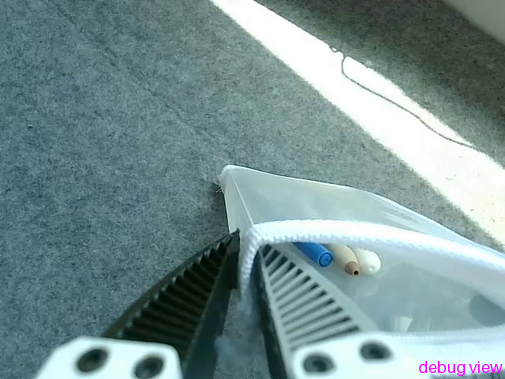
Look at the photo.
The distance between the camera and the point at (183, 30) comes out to 0.36 m.
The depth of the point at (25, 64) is 0.34 m.
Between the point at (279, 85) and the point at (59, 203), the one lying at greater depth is the point at (279, 85).
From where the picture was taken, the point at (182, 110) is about 0.33 m away.
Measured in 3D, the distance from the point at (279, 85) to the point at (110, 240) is 0.21 m.
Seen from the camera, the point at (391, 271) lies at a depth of 0.28 m.
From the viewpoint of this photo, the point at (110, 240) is 0.29 m away.
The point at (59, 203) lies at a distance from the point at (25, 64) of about 0.14 m.
